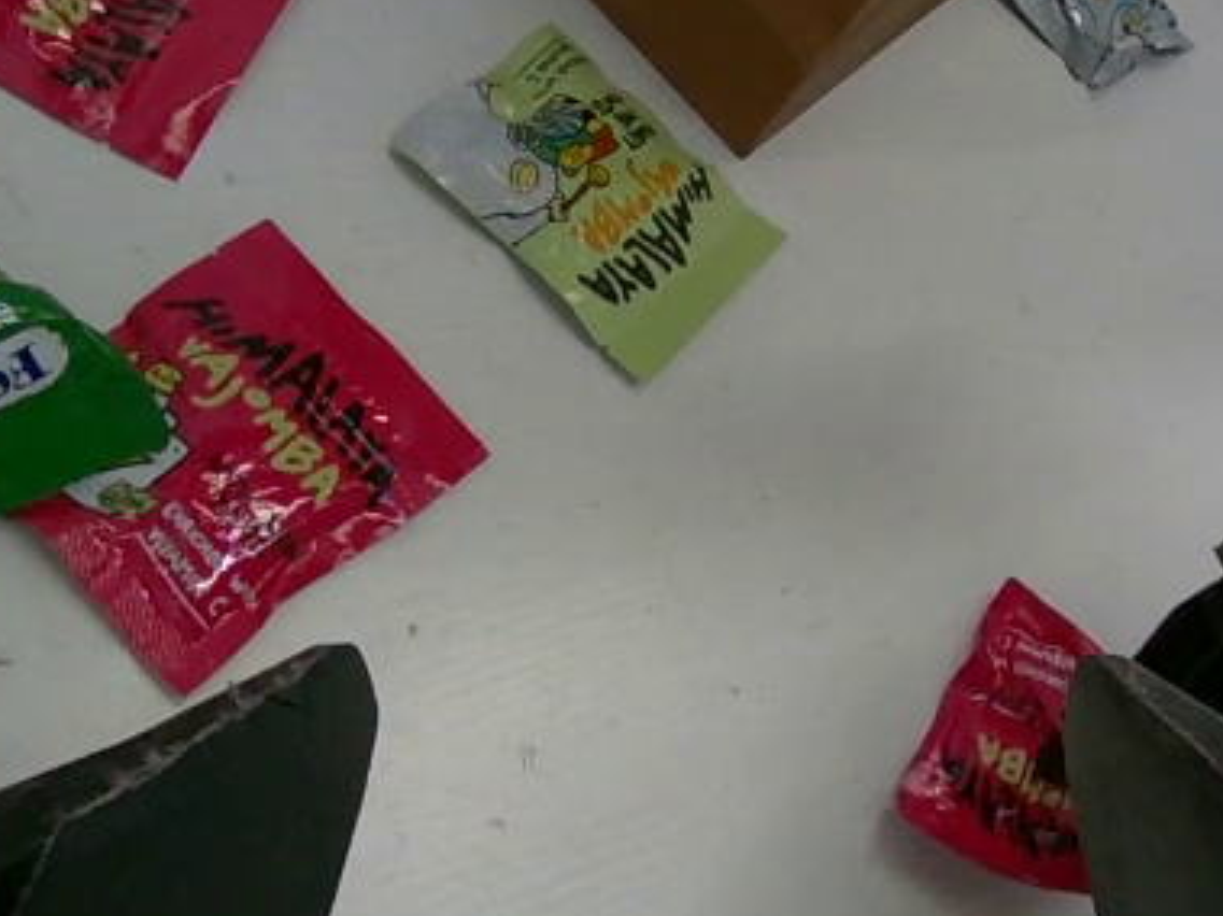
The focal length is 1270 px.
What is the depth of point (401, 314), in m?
0.364
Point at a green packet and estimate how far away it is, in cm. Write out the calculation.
Position in the image: (546, 153)
Edge pixels: (474, 82), (714, 312)
Size in pixels = √((714 − 474)² + (312 − 82)²) = 332 px
Real size ≈ 10.3 cm
Depth = focal length × real size ÷ size in pixels = 1270 × 10.3 ÷ 332 = 39.4 cm
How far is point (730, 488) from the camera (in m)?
0.398
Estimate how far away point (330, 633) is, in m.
0.325
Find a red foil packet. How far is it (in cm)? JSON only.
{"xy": [985, 782], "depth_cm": 38.7}
